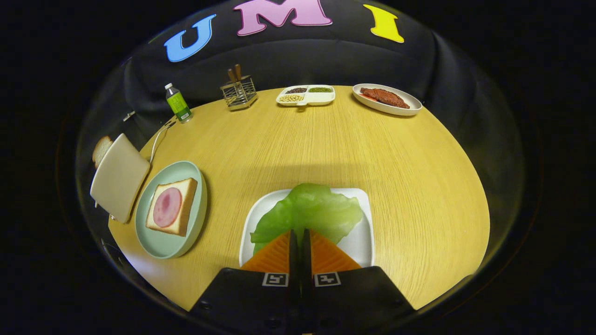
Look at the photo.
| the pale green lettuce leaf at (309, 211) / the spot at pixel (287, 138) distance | 17.4 cm |
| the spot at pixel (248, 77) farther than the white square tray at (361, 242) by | 22.1 cm |
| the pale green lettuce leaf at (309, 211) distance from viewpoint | 15.5 cm |
